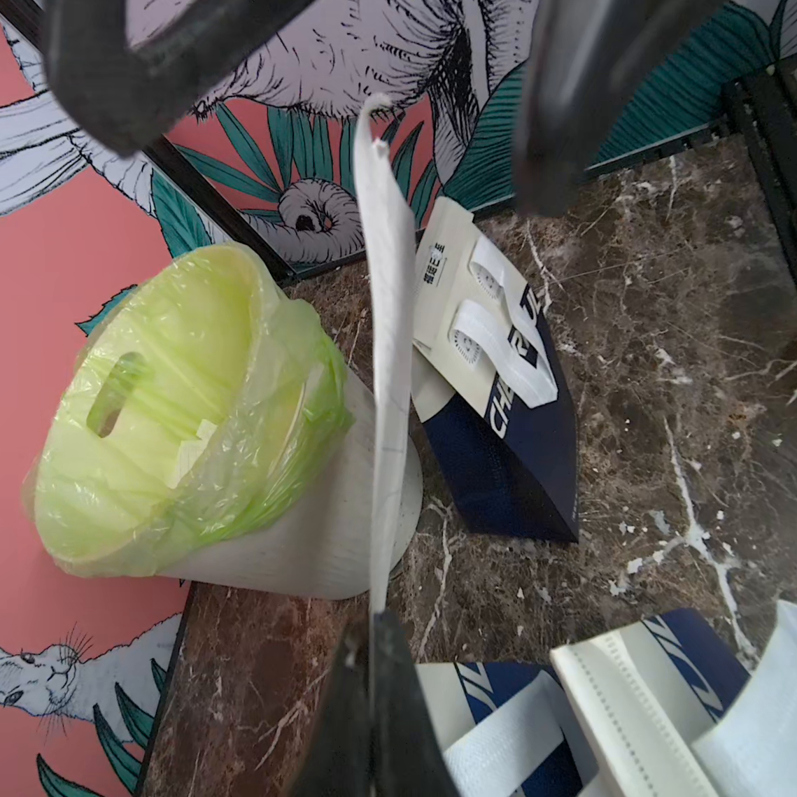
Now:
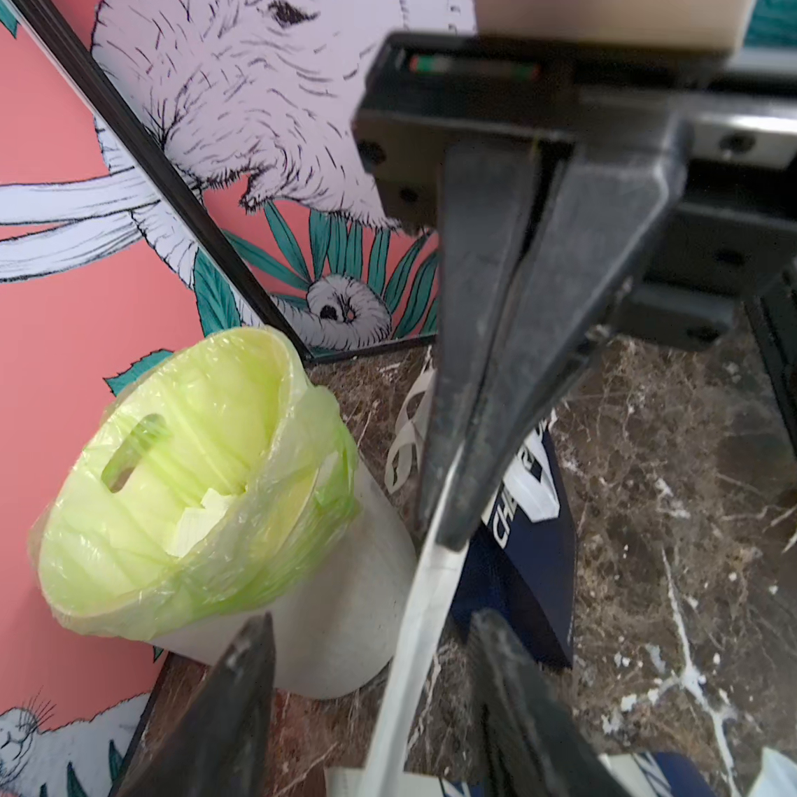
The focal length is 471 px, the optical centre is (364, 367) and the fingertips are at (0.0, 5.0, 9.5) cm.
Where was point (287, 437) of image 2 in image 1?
[263, 356]
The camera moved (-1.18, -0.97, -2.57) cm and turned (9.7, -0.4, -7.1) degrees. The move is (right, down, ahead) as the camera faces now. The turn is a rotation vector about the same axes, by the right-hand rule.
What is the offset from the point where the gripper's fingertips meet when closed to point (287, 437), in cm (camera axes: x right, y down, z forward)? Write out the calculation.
Match in image 1: (263, 356)
Lens distortion: small
Without the rotation = (263, 356) rotated by (-9.7, 0.4, 7.1) degrees = (263, 424)
Parallax in x = 263 - 287 = -24 px
Pixels from centre = 263 - 364 = -101 px
Depth = (focal length · move right - pixels from centre · move ahead) / parallax = (471 · (-1.18) - (-101) · (-2.57)) / (-24) = (-555.78 - 259.57) / (-24) = -815.35 / (-24) = 34.0 cm
Right of the camera ≈ -5.6 cm
Down from the camera ≈ 4.8 cm
Offset = (right, down, depth) - fingertips = (-5.6, 4.8, 34.0) - (0.0, 5.0, 9.5) = (-5.6, -0.2, 24.5) cm
If I closed now, would that point be between the fingertips? no
